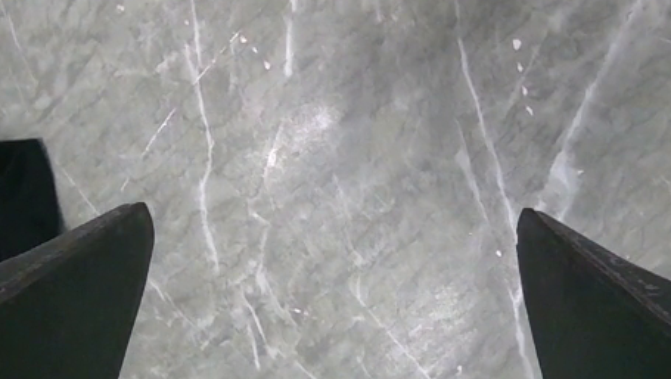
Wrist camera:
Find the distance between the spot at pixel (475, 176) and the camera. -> It's about 28.7 cm away.
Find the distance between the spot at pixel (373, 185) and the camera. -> It's about 29.6 cm away.
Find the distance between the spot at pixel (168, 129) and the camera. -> It's about 30.6 cm away.
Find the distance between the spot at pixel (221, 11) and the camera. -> It's about 28.7 cm away.
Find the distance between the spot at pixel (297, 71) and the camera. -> It's about 28.8 cm away.
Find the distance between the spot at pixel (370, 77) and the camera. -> It's about 28.3 cm away.
